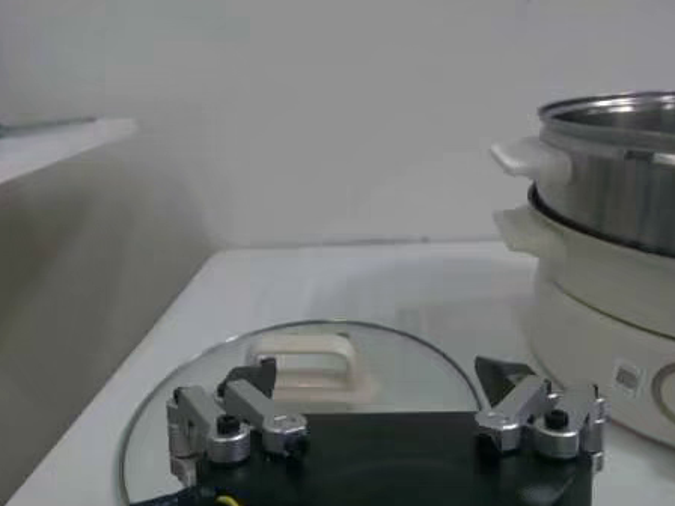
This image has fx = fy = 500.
The spot at pixel (246, 225) is further than the spot at pixel (300, 38) by how much in cm?
Answer: About 10.5 cm.
Is it the spot at pixel (20, 303) or the spot at pixel (607, 71) that's closer to the camera?
Answer: The spot at pixel (607, 71).
Which has the larger distance to the camera, the spot at pixel (5, 113) or the spot at pixel (41, 130)?
Answer: The spot at pixel (5, 113).
Please determine how far apart the spot at pixel (246, 225) and the spot at pixel (5, 113) are. In cm, please.
Answer: About 37.2 cm.
How far is the spot at pixel (321, 262) from where the picture was taken in cm?
Answer: About 69.4 cm.
